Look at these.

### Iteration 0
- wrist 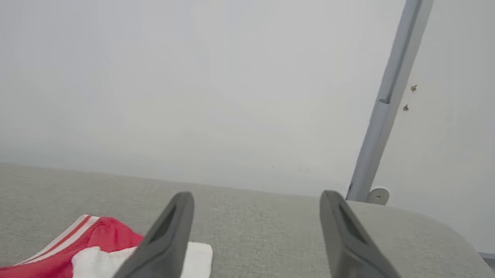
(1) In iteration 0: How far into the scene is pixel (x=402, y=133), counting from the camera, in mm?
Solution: 616
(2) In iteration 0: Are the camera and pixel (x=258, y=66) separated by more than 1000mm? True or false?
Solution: False

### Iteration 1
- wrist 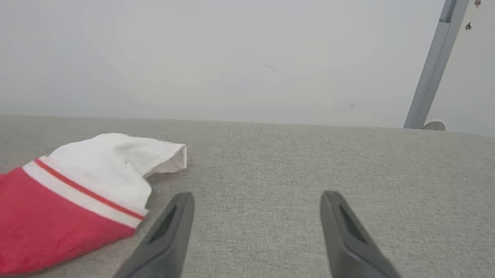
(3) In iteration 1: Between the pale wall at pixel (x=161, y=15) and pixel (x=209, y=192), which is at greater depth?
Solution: pale wall at pixel (x=161, y=15)

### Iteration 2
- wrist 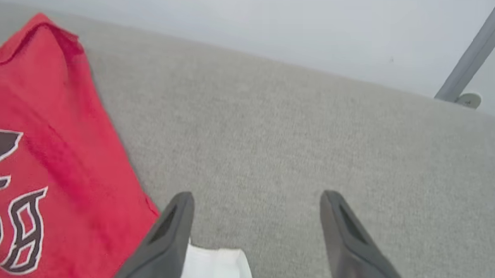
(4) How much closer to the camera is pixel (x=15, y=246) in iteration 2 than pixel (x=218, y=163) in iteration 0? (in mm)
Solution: 371

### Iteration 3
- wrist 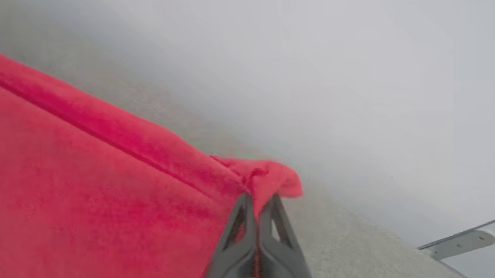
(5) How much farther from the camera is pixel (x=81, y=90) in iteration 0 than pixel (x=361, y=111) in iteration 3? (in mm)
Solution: 108
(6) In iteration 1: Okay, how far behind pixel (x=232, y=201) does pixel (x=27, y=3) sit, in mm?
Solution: 196
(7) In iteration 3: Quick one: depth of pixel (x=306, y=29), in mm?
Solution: 363
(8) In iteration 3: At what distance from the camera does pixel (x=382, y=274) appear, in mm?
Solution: 352
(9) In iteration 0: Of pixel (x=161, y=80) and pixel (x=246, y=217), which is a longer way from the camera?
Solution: pixel (x=161, y=80)
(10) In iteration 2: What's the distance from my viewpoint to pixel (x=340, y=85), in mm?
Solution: 396
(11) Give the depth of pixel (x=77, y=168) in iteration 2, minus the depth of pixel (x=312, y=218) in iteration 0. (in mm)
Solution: -146
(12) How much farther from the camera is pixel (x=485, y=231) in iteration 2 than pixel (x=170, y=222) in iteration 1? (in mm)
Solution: 189
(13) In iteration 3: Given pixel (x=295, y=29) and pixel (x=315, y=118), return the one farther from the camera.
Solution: pixel (x=315, y=118)
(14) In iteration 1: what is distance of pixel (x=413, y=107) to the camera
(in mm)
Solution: 610
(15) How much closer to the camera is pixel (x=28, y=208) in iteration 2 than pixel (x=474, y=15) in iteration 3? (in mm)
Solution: 56
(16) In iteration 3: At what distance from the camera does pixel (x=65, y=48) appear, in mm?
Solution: 445
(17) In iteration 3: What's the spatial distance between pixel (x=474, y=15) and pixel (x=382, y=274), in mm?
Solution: 286
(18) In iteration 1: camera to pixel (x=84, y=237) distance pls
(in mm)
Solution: 224
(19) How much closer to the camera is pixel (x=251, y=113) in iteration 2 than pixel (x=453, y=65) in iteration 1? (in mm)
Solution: 231
